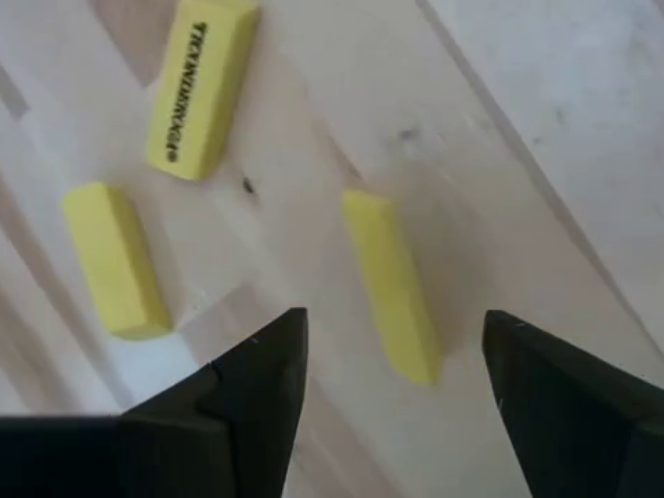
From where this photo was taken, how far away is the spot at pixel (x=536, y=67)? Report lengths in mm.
I'd say 121 millimeters.
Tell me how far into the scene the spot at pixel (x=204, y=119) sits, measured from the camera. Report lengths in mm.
That's 142 millimeters.
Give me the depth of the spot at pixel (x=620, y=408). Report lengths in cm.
It's 5.8 centimeters away.
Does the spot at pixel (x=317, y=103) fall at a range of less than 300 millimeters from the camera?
yes
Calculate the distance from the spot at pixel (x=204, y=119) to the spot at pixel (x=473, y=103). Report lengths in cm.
My estimate is 8.2 centimeters.
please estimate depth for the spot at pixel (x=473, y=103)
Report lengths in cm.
It's 12.7 centimeters away.
